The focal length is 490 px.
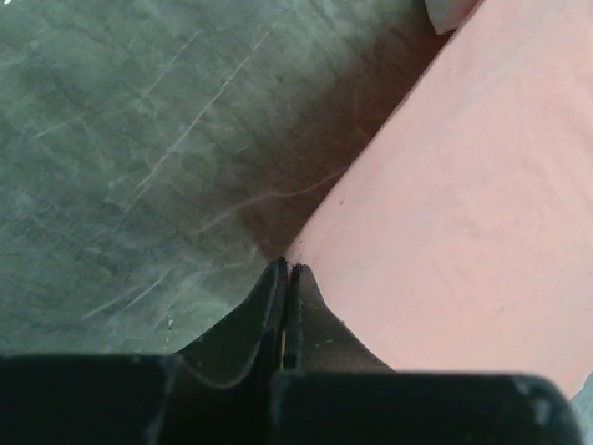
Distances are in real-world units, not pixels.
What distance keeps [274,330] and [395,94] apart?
7.79 inches

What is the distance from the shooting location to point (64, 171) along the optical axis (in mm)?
177

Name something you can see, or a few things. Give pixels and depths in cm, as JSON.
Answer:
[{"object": "pink cloth", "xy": [513, 190], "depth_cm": 34.0}]

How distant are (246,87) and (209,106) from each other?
18mm

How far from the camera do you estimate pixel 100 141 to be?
181mm

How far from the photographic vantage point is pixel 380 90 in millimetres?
253

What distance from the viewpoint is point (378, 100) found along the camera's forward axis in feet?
0.835

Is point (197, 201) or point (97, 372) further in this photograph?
point (197, 201)

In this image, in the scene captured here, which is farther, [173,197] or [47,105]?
[173,197]

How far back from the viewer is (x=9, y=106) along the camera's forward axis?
16.0cm

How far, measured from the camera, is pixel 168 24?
0.180 metres

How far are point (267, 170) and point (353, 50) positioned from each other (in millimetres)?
72

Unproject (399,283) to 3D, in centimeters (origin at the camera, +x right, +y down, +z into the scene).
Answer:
(6.2, 3.7, 29.5)

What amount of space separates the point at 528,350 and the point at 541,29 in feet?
0.917

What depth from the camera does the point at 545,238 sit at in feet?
1.259

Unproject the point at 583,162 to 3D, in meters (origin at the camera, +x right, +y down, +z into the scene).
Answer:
(0.231, -0.048, 0.381)

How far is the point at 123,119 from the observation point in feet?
0.600

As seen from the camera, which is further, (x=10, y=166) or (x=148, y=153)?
(x=148, y=153)
